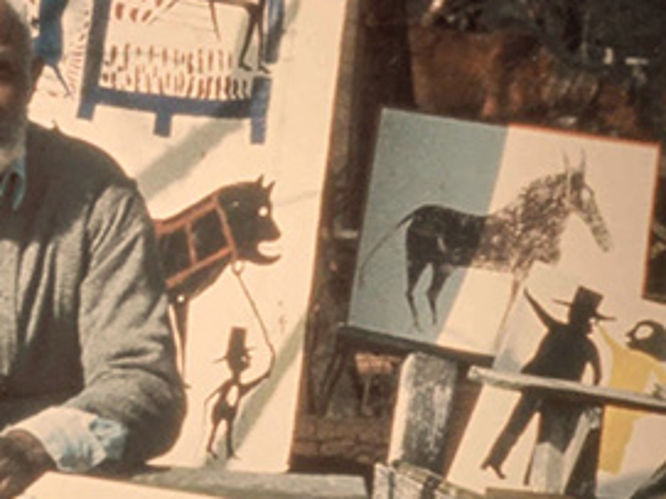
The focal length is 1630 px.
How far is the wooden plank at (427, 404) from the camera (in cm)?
417.2
